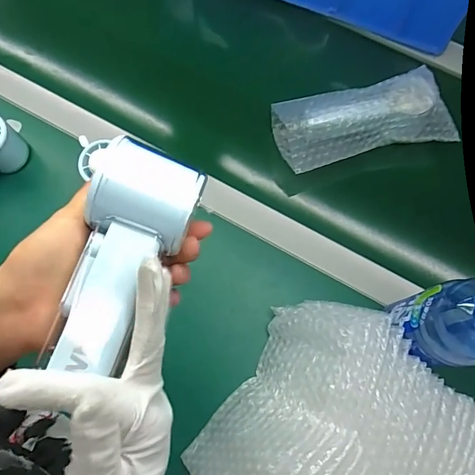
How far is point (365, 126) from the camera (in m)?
0.487
